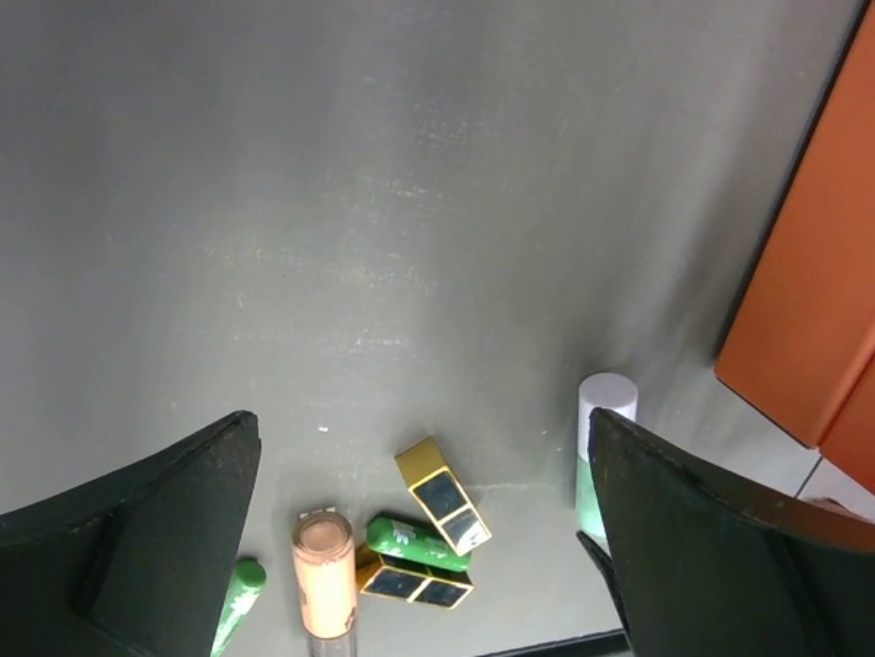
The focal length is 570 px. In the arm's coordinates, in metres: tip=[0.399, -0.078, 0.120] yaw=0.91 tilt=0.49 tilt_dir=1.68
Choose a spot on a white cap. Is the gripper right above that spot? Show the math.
White cap: at (608, 391)
Going straight down, the gripper lands at: (333, 279)
Error right in the image ≈ 0.139 m
Error up in the image ≈ -0.083 m
Image right, in the arm's axes = (cos(yaw), sin(yaw)) = (cos(0.91), sin(0.91)) = (0.614, 0.790)
Image up, in the arm's axes = (-sin(yaw), cos(yaw)) = (-0.790, 0.614)
Move = error right × image right + error up × image up = 0.139 × (0.614, 0.790) + (-0.083) × (-0.790, 0.614) = (0.151, 0.059) m
New position = tip + move = (0.399, -0.078) + (0.151, 0.059) = (0.550, -0.019) m
Length of the move = √(0.151² + 0.059²) = 0.162 m
Lined up (within 0.02 m)? 0.162 ≥ 0.02, so no
